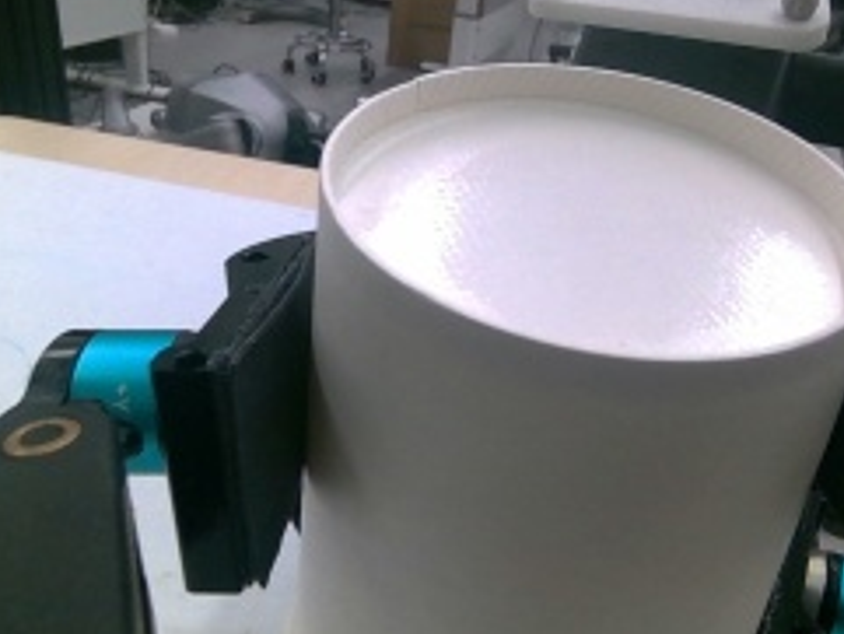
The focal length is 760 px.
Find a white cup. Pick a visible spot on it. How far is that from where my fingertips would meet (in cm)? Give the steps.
Where the fingertips would meet: at (541, 330), depth ≈ 11.4 cm
White cup: at (604, 257), depth ≈ 8.0 cm
Ahead = object depth - fingertip depth = 8.0 - 11.4 = -3.4 cm
Right of the fingertips ≈ 0.4 cm
Down from the fingertips ≈ -1.0 cm
Total distance = √(ahead² + right² + down²) = √((-3.4)² + 0.4² + (-1.0)²) = 3.6 cm
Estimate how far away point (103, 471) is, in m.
0.064
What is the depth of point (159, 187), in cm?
50.2
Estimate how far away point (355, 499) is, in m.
0.084
